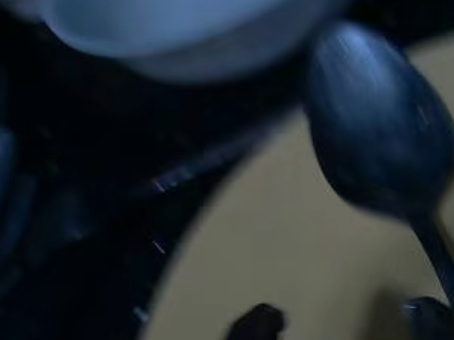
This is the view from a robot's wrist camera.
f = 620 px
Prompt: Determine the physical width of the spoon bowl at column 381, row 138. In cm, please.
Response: I'd say 4.7 cm.

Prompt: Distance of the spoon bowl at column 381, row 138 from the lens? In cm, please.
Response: Somewhere near 14.7 cm.

